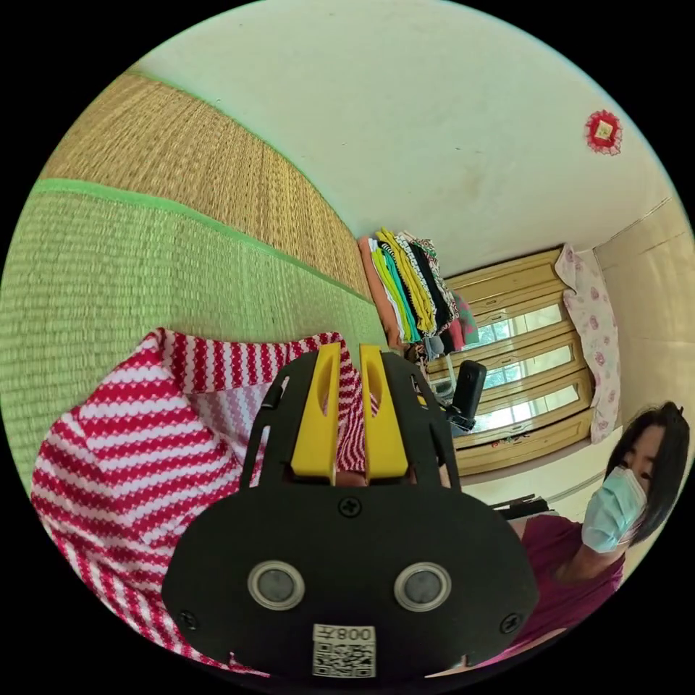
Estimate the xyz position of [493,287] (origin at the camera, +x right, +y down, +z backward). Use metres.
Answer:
(1.325, -0.618, -1.556)

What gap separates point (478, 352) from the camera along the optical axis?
5.545 ft

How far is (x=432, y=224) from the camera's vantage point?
0.80 m

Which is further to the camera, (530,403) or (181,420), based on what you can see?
(530,403)

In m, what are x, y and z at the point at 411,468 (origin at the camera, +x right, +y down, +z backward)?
(0.021, 0.040, -0.063)

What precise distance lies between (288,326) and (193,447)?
194 millimetres

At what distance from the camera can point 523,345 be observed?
1.51 meters

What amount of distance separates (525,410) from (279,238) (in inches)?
92.06

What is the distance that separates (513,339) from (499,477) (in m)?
1.44

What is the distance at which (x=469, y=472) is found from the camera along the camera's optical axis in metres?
1.78

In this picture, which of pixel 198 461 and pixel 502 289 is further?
pixel 502 289

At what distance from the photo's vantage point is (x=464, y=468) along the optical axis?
1805 mm

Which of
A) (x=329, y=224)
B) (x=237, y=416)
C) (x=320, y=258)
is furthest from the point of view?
(x=329, y=224)

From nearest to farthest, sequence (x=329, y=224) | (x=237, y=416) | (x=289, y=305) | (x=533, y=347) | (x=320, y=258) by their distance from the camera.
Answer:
1. (x=237, y=416)
2. (x=289, y=305)
3. (x=320, y=258)
4. (x=329, y=224)
5. (x=533, y=347)

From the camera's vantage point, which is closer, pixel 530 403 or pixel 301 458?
pixel 301 458

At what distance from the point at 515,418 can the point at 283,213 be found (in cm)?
233.8

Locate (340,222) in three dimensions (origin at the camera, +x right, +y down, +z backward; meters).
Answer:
(-0.037, -0.452, -0.612)

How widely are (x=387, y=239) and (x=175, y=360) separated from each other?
0.79m

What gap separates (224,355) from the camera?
0.16 m

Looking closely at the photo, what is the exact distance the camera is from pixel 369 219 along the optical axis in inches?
27.36

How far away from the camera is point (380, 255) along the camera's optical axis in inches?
28.50

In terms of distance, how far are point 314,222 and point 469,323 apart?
48.99 inches

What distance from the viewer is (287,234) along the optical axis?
1.006 ft
